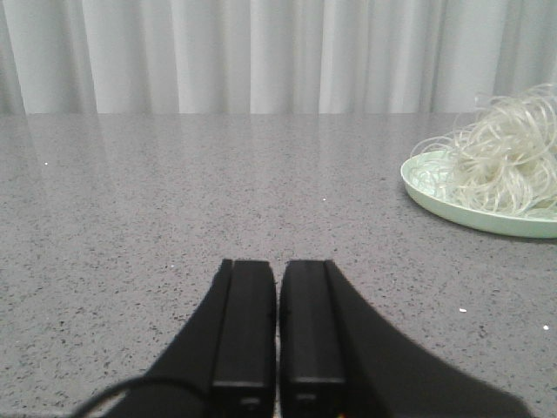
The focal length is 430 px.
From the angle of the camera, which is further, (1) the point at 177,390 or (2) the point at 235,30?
(2) the point at 235,30

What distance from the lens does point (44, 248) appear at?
334 millimetres

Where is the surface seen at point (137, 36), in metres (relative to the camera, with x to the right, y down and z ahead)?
(-0.255, -0.275, 0.770)

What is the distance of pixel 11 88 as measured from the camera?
0.812 metres

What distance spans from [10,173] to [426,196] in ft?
1.524

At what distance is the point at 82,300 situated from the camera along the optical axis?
0.272m

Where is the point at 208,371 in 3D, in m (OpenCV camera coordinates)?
(-0.012, 0.030, 0.071)

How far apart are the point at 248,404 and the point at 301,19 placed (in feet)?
2.462

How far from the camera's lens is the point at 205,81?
0.789 metres

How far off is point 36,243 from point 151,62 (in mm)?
526

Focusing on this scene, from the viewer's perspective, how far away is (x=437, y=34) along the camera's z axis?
763 millimetres

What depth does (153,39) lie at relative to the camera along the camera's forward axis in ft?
2.530

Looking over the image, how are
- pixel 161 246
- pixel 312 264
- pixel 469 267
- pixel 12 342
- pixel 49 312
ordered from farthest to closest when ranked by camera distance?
pixel 161 246, pixel 469 267, pixel 49 312, pixel 12 342, pixel 312 264

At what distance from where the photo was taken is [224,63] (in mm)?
785

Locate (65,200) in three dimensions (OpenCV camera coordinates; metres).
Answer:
(-0.211, 0.011, 0.424)

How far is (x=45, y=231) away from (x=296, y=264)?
32.1cm

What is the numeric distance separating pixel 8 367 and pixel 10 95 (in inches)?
29.83

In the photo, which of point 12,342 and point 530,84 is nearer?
point 12,342

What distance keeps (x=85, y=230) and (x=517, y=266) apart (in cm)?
33.6

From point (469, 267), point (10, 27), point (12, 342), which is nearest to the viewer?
point (12, 342)

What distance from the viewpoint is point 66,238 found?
0.351 meters

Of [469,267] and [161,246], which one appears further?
[161,246]

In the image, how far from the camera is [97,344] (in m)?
0.234
